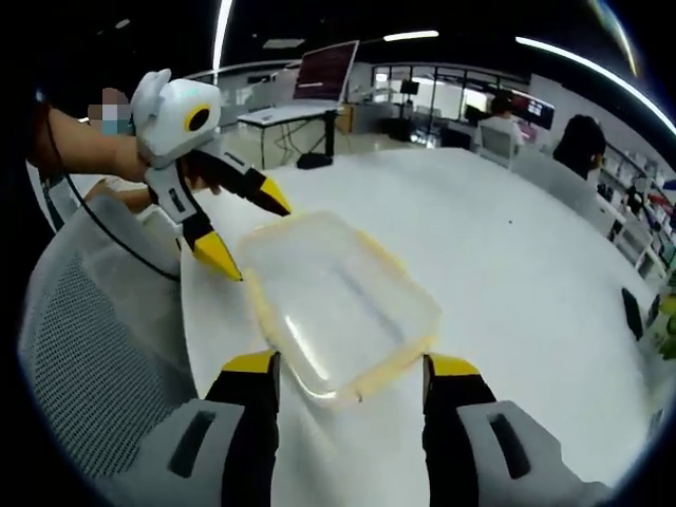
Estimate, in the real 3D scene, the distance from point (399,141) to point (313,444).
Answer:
499.4 centimeters
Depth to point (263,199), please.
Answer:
21.2 centimeters
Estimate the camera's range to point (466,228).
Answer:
35.2 centimeters
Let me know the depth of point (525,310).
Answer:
21.8 centimeters
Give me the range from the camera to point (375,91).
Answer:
432.3 centimeters
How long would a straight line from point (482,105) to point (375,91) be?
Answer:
256.5 centimeters
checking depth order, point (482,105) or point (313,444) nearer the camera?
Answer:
Point (313,444)
